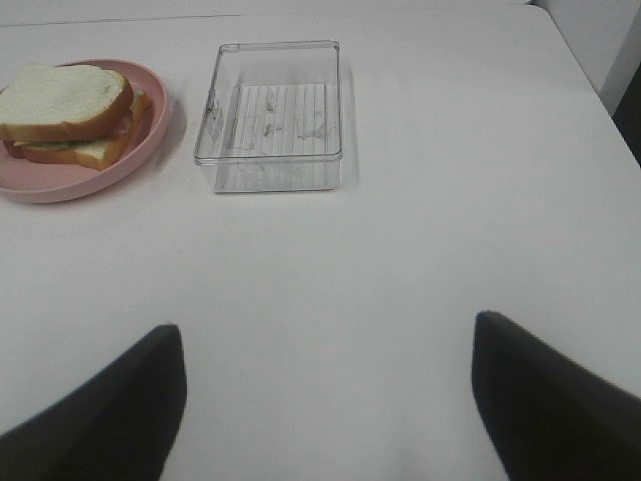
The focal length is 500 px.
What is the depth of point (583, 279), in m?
0.399
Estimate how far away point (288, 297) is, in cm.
40.1
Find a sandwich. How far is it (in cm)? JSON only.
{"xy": [74, 114], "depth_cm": 47.7}
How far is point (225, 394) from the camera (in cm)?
35.3
